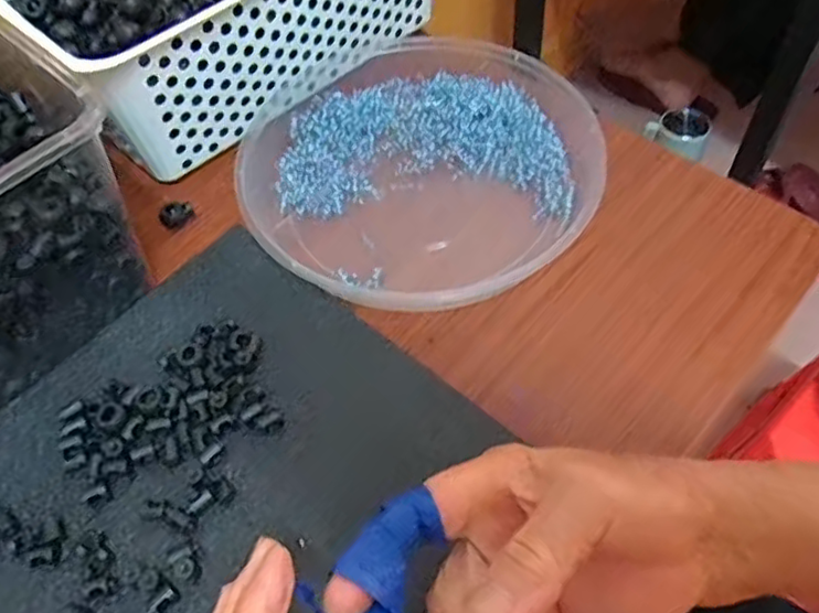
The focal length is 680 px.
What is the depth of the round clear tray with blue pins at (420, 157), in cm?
46.3
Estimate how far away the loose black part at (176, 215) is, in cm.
46.5
